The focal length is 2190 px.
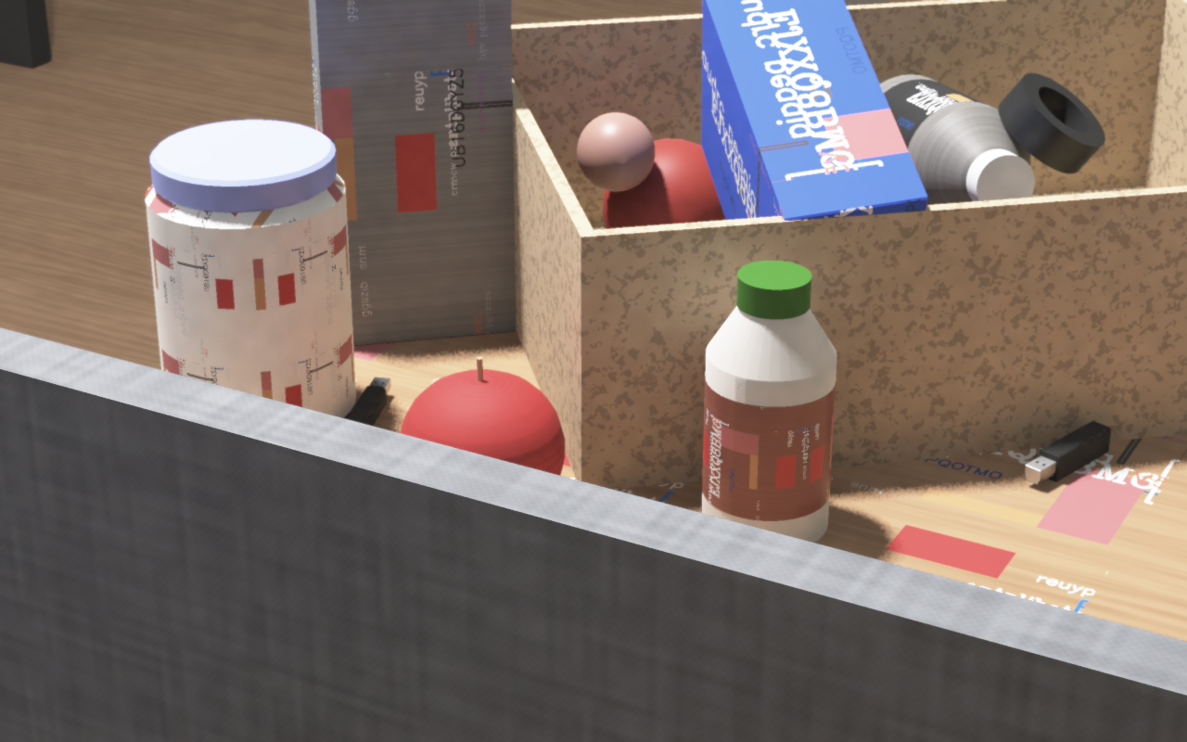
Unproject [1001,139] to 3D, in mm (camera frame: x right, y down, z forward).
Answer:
(200, -113, 1076)

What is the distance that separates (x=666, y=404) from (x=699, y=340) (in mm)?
32

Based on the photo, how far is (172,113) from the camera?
3.775 meters

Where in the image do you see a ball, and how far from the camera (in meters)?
(616, 151), 1.093 meters

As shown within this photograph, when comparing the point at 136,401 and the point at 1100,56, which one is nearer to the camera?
the point at 136,401

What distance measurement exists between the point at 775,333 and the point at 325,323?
0.711 ft

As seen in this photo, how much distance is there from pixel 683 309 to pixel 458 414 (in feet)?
0.356

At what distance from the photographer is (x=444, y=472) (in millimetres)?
531

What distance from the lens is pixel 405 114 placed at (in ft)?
3.427

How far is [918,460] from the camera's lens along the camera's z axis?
98.4 cm

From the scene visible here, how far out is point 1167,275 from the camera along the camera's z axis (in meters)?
0.969

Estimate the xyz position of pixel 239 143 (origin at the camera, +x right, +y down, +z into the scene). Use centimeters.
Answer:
(-15.7, -10.1, 97.6)

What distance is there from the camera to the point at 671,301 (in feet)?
3.037

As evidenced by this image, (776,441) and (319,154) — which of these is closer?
(776,441)

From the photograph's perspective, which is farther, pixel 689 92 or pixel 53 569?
pixel 689 92

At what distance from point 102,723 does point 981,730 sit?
0.267 metres

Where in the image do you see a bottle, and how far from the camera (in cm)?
(770, 407), 88.1 cm

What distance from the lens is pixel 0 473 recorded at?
59.9 centimetres

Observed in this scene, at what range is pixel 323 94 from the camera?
103.2 centimetres
